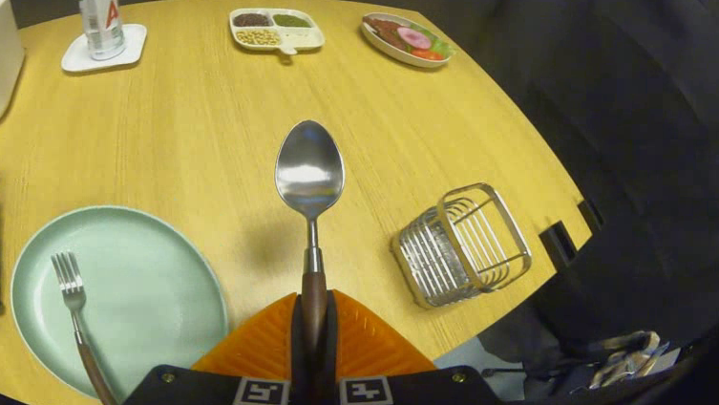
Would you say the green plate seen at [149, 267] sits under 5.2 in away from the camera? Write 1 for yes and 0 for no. 0
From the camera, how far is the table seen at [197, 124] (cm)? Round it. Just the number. 31
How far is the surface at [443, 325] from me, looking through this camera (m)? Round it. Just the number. 0.30
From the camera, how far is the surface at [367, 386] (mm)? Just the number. 70
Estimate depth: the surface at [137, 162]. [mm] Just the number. 253
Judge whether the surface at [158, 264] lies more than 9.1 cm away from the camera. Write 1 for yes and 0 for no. 1
